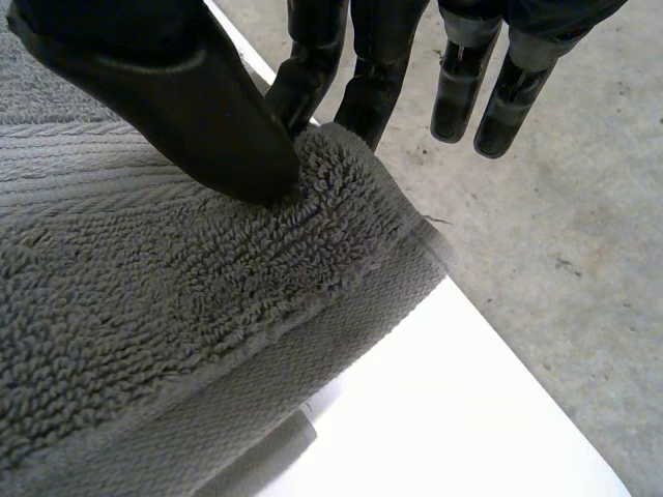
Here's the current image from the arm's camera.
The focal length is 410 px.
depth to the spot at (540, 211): 44.4 centimetres
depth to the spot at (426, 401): 34.2 centimetres
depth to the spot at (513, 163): 45.2 centimetres
